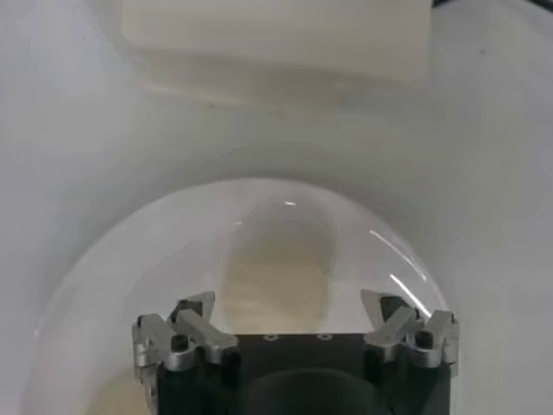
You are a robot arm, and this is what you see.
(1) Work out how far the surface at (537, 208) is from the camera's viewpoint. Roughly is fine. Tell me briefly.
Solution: That's 318 millimeters.
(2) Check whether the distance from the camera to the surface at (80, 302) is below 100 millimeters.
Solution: no
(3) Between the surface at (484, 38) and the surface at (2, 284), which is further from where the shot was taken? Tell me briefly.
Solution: That would be the surface at (484, 38).
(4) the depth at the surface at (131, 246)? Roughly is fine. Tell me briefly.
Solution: 251 millimeters.
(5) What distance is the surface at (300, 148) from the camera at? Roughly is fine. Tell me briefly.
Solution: Around 291 millimeters.
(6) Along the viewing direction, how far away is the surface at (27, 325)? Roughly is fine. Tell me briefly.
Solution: It's about 263 millimeters away.
